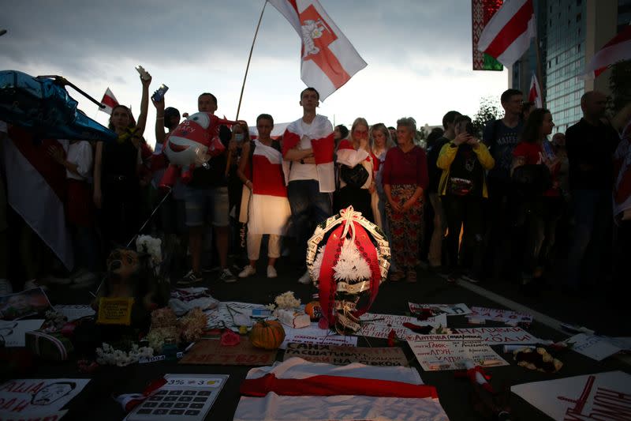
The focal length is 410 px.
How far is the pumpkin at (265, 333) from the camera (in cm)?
296.2
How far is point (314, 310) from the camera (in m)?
3.703
